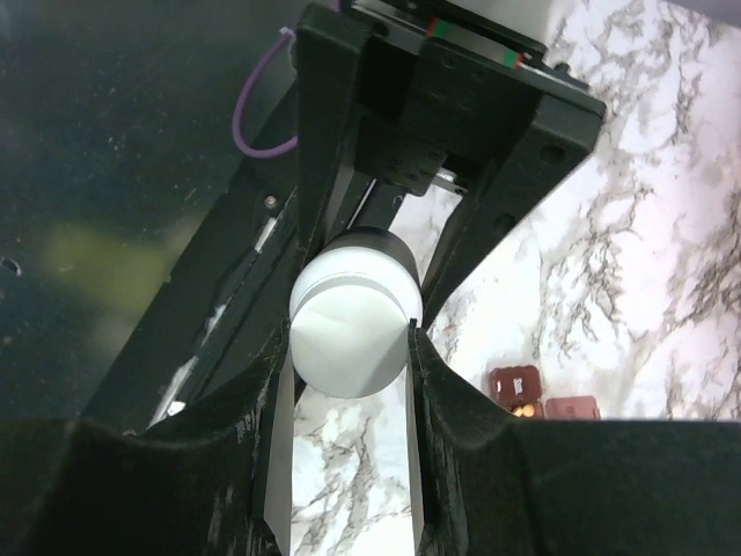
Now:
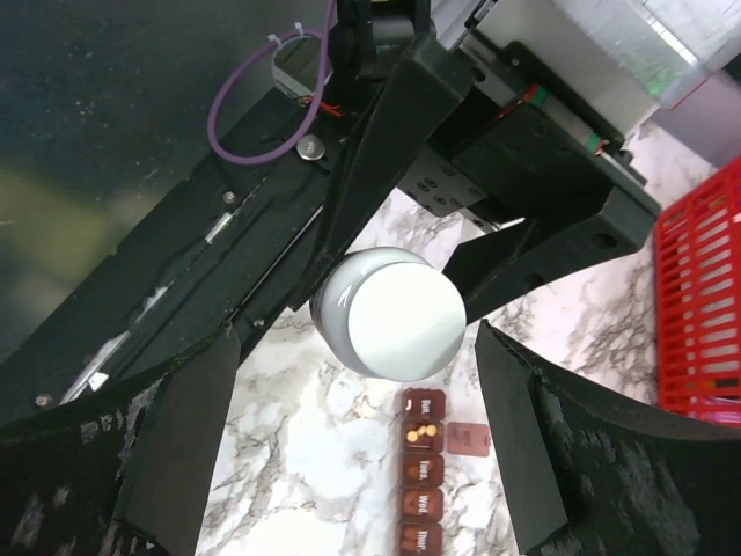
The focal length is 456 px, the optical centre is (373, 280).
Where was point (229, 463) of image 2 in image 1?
[320, 476]
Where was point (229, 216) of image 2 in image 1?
[274, 220]
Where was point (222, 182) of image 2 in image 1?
[261, 188]
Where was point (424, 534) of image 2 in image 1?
hidden
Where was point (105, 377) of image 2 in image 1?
[183, 404]
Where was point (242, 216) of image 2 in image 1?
[287, 218]
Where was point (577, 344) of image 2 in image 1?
[679, 290]
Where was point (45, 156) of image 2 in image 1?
[90, 198]
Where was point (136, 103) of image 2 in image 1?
[163, 127]
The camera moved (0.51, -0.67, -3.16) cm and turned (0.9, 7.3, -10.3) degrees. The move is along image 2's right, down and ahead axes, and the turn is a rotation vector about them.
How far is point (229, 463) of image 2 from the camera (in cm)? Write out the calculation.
Match in image 1: (320, 476)
Lens distortion: small
With the camera's turn undone = (320, 476) rotated by (-0.9, -7.3, 10.3) degrees = (223, 472)
Shift in y = 472 − 463 = 9 px, too small to triangulate
Depth by eye ≈ 39.4 cm
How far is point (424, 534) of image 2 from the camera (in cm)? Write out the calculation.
Match in image 1: hidden, so can't triangulate
Depth by eye ≈ 38.9 cm
